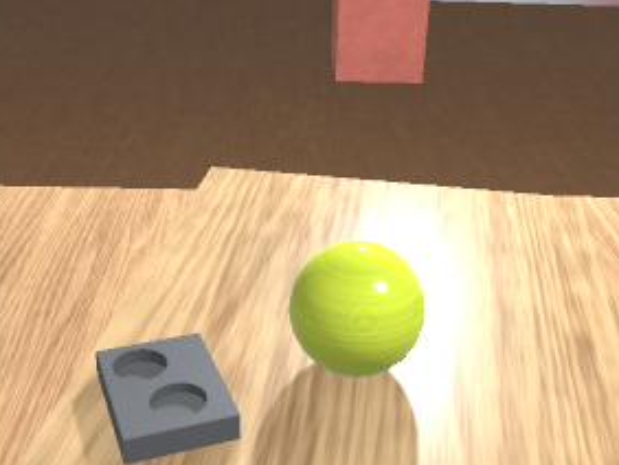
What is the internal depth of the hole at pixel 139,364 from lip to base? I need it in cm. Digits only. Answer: 0.7
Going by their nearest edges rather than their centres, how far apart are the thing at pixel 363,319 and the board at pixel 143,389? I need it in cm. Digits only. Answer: 4.0
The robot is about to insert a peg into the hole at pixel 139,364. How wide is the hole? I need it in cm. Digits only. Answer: 2.6
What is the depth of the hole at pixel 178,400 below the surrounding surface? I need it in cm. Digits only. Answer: 0.6
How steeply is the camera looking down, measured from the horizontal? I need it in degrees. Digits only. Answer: 27
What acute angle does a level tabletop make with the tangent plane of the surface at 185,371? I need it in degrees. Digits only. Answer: 1
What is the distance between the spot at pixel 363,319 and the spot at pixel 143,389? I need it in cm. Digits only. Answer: 10.5
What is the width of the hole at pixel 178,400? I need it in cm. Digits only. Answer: 2.6
